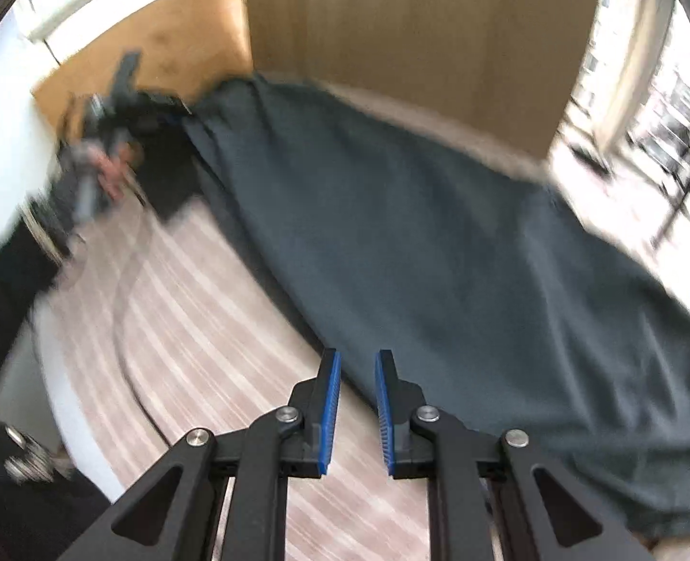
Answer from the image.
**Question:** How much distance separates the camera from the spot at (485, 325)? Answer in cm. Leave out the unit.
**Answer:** 19.0

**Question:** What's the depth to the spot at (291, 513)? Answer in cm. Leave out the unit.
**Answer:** 15.0

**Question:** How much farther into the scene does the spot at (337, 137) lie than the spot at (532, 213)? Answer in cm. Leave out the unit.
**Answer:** 7.3

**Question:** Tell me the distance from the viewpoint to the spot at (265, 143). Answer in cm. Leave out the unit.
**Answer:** 31.0

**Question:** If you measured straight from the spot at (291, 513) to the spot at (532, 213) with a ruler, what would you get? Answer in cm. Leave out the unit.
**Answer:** 30.3

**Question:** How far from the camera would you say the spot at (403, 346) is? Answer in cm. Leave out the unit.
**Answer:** 19.7

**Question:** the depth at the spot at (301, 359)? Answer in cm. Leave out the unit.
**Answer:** 20.9

